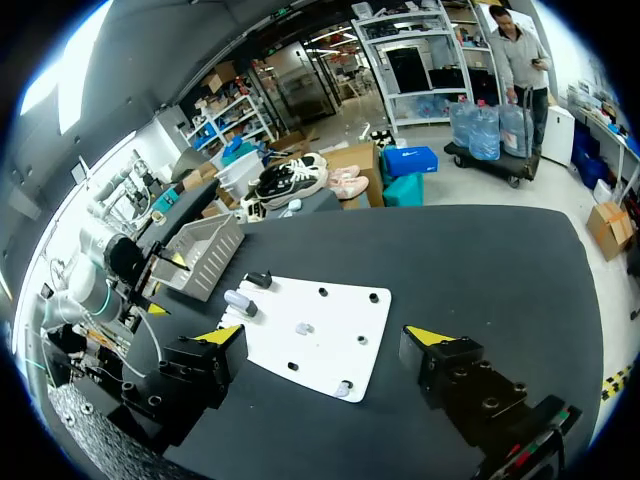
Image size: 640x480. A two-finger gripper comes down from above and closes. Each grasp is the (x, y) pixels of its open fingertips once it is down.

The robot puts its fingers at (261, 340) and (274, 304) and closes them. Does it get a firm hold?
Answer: No

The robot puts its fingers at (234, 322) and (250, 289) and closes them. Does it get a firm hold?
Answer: Yes

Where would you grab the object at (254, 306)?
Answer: [[237, 317], [250, 295]]

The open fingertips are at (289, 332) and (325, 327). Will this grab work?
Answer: Yes

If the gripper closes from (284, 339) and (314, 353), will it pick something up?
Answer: No

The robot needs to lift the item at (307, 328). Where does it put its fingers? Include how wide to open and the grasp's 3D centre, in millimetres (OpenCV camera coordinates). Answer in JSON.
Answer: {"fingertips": [[293, 341], [318, 319]], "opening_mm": 48, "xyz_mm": [-26, 112, 282]}

